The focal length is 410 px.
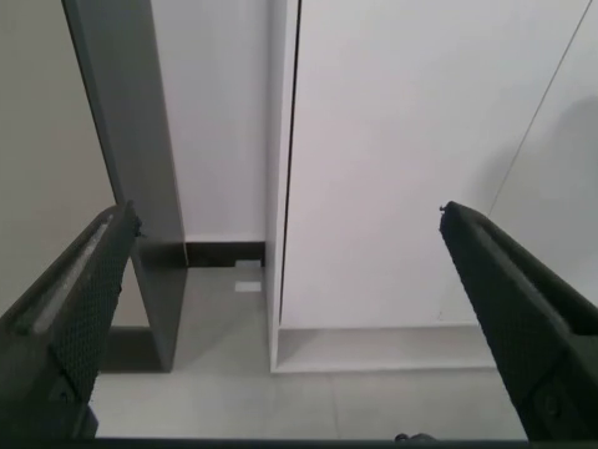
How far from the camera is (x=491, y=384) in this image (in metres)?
0.705

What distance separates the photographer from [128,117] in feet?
1.440

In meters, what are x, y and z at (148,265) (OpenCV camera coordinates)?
(-0.199, 0.054, 0.523)

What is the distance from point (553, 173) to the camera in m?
0.459

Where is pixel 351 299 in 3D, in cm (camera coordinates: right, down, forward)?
(7.0, 10.2, 56.1)

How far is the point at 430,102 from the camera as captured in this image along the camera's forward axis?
0.384 metres

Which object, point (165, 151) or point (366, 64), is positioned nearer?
point (366, 64)

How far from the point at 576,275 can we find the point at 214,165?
1.834ft

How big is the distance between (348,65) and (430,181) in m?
0.160

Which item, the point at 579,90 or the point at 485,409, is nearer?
the point at 579,90

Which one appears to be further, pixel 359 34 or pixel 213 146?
pixel 213 146

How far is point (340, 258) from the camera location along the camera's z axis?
505 millimetres

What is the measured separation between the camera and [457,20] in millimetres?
341

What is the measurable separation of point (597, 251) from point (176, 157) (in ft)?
2.039

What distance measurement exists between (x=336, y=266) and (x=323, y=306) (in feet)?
0.262

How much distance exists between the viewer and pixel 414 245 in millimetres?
503

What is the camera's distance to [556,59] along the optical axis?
0.374 m

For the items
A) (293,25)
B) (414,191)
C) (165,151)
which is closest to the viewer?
(293,25)

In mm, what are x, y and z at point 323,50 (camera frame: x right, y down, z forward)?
(19, -143, 341)

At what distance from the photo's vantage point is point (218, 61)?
0.587m

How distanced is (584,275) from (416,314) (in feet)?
0.747

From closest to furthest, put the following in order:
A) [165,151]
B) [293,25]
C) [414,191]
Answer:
[293,25], [414,191], [165,151]

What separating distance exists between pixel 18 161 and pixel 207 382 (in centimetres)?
44.0
